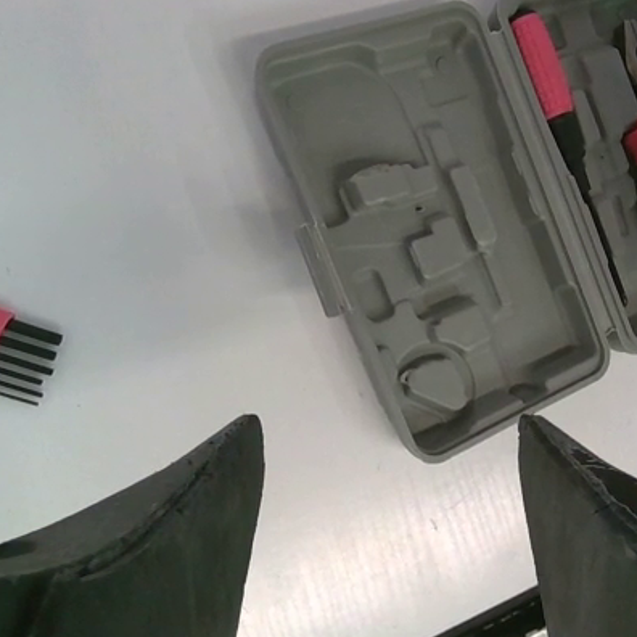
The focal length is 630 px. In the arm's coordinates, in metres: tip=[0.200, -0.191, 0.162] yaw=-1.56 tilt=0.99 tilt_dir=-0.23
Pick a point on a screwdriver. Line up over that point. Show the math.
Screwdriver: pixel (549, 78)
Spot straight below the gripper: (283, 418)
Error right in the image ≈ 0.130 m
Error up in the image ≈ 0.173 m
Image right, in the arm's axes = (cos(yaw), sin(yaw)) = (cos(-1.56), sin(-1.56)) = (0.011, -1.000)
Image up, in the arm's axes = (-sin(yaw), cos(yaw)) = (1.000, 0.011)
Move = error right · image right + error up · image up = 0.130 · (0.011, -1.000) + 0.173 · (1.000, 0.011) = (0.174, -0.128) m
Target = tip + move = (0.200, -0.191) + (0.174, -0.128) = (0.374, -0.319) m
Distance to move = √(0.174² + (-0.128)²) = 0.216 m
Lined up before moving (within 0.02 m)? 0.216 ≥ 0.02, so no
